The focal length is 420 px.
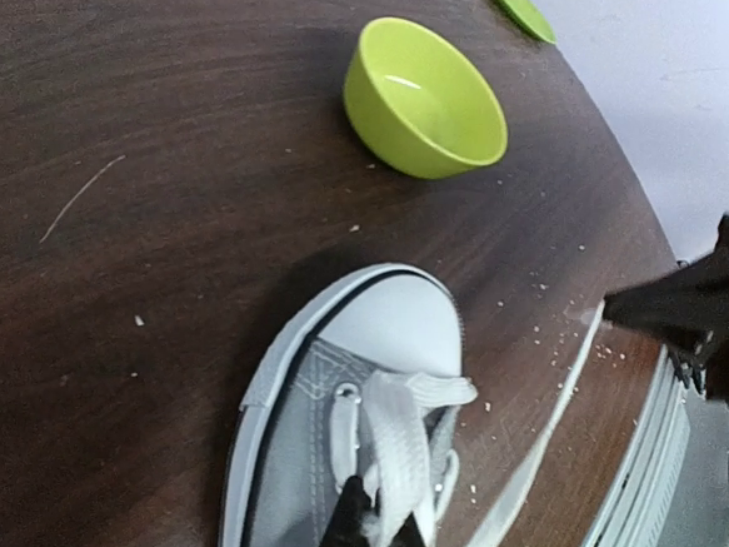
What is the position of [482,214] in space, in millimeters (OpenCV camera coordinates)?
(85, -43, 295)

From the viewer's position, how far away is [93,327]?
14.0 centimetres

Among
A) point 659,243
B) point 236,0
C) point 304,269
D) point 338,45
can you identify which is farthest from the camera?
point 659,243

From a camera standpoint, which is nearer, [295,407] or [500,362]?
[295,407]

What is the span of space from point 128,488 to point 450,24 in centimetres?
47.5

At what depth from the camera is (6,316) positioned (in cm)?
12.0

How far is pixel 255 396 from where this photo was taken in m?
0.149

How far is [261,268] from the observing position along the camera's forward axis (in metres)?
0.189

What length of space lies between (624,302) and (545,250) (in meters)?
0.139

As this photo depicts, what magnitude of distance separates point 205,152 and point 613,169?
56.3 cm

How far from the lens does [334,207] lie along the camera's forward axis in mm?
224

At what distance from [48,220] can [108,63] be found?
0.311 ft

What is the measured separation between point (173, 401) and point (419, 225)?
0.560 feet

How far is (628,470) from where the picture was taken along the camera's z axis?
310 millimetres

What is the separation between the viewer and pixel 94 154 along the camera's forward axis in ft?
0.522

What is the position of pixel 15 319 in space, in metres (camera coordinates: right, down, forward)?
(-0.133, 0.017, 0.122)

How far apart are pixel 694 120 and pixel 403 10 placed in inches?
21.98

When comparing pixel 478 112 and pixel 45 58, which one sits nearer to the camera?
pixel 45 58

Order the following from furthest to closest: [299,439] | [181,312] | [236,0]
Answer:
[236,0]
[181,312]
[299,439]

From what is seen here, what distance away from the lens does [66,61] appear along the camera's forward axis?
16.1cm

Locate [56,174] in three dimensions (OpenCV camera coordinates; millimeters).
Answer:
(-134, -43, 147)

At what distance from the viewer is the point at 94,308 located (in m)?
0.142

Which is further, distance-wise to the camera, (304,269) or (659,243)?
(659,243)
